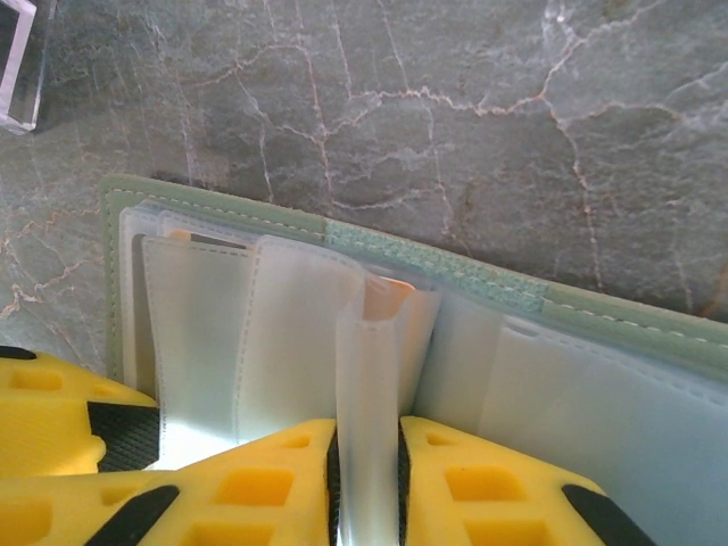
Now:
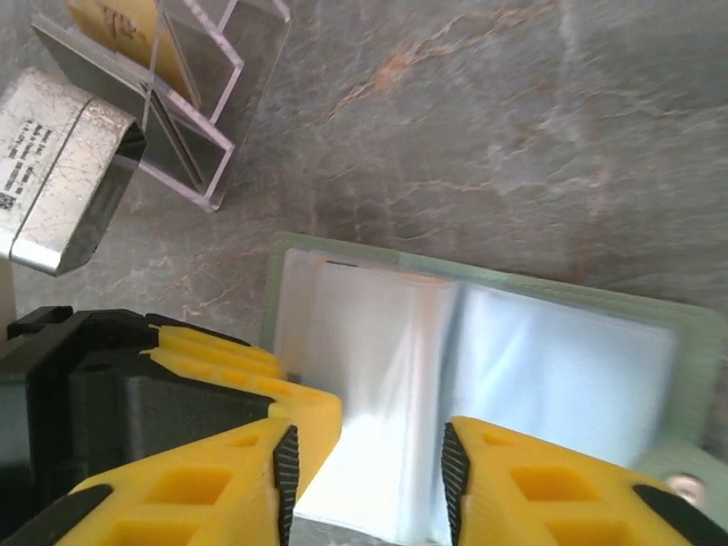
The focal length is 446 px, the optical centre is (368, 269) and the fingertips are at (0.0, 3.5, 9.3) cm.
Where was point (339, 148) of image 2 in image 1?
[228, 13]
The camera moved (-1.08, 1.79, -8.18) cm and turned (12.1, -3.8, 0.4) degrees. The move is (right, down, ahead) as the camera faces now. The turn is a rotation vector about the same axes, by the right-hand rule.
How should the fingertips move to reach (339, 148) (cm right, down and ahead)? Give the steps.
Match in image 1: (228, 13)
Lens distortion: small
With the camera's turn undone = (228, 13) rotated by (-12.1, 3.8, -0.4) degrees = (269, 130)
Parallax in x = 269 - 339 = -70 px
Pixels from centre = 269 - 368 = -99 px
Depth = (focal length × move right - pixels from centre × move ahead) / parallax = (446 × (-1.08) - (-99) × (-8.18)) / (-70) = (-481.68 - 809.82) / (-70) = -1291.5 / (-70) = 18.4 cm
Right of the camera = (x - centre x) × depth / focal length = (339 - 368) × 18.4 / 446 = -1.2 cm
Down from the camera = (y - centre y) × depth / focal length = (148 - 269) × 18.4 / 446 = -5.0 cm
From the fingertips = (right, down, depth) - fingertips = (-1.2, -5.0, 18.4) - (0.0, 3.5, 9.3) = (-1.2, -8.5, 9.1) cm
Between the fingers? no
